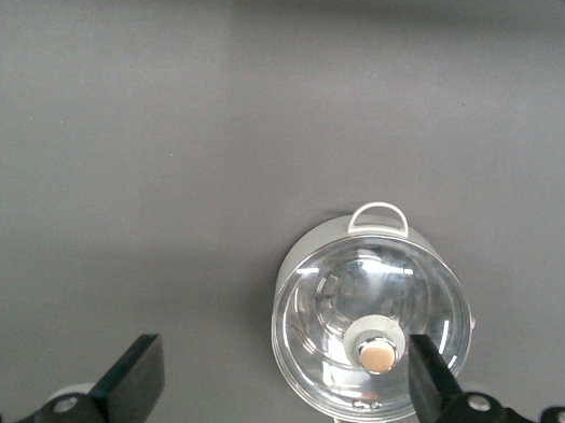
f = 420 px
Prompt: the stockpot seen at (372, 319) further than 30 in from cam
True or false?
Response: false

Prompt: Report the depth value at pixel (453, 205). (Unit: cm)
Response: Roughly 59.8 cm.

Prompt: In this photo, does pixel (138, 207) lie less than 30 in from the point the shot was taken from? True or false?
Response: true

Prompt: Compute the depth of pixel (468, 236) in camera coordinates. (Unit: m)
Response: I'd say 0.604 m.

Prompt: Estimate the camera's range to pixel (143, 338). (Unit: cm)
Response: Close to 15.8 cm.

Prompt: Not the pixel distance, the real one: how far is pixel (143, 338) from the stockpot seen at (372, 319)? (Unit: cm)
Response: The distance is about 34.6 cm.

